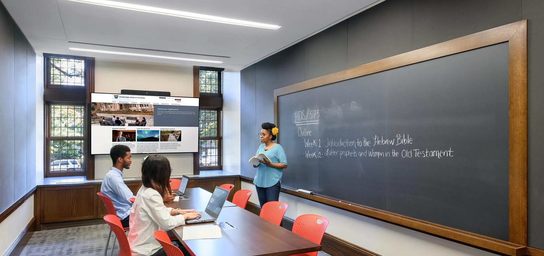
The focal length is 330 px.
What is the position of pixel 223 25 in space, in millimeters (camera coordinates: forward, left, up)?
(4070, 596, 1255)

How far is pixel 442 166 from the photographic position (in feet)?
9.08

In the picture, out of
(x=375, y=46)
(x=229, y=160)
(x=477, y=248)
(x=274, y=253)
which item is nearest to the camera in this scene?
(x=274, y=253)

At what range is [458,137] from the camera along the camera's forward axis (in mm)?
2645

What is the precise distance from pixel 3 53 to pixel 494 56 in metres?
4.60

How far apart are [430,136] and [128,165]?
339 centimetres

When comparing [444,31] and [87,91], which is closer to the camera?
[444,31]

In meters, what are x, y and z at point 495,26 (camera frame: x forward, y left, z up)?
(2.43, -1.64, 0.74)

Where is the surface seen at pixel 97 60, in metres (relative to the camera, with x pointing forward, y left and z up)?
(6.39, 3.37, 1.29)

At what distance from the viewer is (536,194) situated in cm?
215

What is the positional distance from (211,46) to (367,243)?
3468mm

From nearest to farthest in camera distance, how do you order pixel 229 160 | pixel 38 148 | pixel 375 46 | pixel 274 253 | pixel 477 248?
pixel 274 253 → pixel 477 248 → pixel 375 46 → pixel 38 148 → pixel 229 160

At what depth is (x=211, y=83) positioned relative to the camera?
298 inches

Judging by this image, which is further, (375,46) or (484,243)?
(375,46)

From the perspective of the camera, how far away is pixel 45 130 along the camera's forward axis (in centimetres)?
620

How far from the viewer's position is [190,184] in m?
6.65

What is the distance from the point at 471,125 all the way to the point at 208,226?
218 cm

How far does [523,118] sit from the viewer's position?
2.21 meters

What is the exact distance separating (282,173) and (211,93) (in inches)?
137

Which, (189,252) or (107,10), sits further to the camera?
(107,10)

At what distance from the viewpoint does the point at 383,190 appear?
11.1ft

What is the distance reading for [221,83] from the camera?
7602 mm

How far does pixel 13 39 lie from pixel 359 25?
4.04 meters
